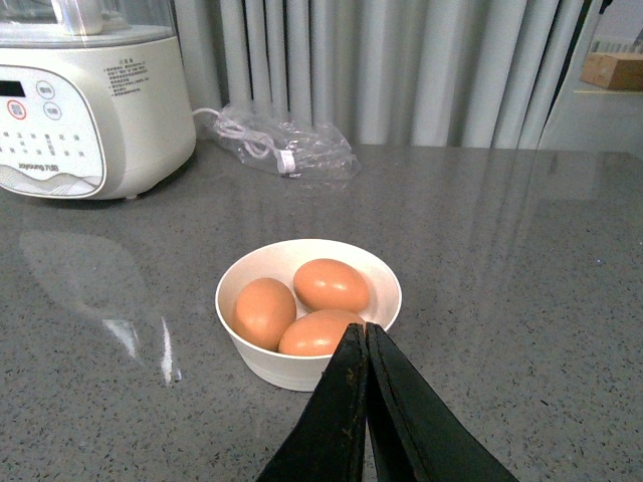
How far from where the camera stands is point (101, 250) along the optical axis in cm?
38.2

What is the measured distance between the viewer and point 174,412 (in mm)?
235

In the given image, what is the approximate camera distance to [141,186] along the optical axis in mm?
455

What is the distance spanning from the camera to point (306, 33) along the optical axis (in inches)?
22.40

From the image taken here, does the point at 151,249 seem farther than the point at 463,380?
Yes

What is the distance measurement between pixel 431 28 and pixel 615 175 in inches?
12.99

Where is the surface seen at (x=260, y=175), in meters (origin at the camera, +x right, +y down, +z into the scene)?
(-0.084, -0.096, 0.544)

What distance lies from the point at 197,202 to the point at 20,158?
0.589 ft

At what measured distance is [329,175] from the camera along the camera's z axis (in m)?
0.53

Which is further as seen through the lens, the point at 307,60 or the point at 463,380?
the point at 307,60

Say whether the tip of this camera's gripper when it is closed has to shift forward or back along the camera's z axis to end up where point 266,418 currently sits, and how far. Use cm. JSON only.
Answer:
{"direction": "forward", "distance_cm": 13.1}

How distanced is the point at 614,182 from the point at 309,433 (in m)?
0.62

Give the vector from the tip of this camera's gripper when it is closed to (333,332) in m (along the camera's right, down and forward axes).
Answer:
(-0.002, 0.028, 0.130)

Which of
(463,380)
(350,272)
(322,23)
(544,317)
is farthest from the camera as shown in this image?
(322,23)

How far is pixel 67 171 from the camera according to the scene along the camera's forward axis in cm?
40.8

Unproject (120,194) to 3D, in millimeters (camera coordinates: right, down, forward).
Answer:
(-228, -58, 448)

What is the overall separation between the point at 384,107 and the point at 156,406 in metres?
0.55

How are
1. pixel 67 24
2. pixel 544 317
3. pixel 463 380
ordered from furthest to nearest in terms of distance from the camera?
pixel 67 24 → pixel 544 317 → pixel 463 380

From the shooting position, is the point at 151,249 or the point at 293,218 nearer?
the point at 151,249

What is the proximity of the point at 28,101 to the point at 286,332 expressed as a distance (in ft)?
1.13

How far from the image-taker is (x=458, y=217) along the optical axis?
0.44 m

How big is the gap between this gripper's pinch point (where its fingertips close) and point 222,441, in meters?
0.16

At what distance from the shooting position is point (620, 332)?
0.959ft

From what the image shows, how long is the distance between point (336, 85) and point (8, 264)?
1.581ft

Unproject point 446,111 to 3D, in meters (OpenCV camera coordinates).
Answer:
(0.196, -0.212, 0.630)

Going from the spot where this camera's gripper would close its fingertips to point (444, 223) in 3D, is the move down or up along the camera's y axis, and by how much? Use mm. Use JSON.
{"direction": "up", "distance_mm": 47}

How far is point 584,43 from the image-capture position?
1.840ft
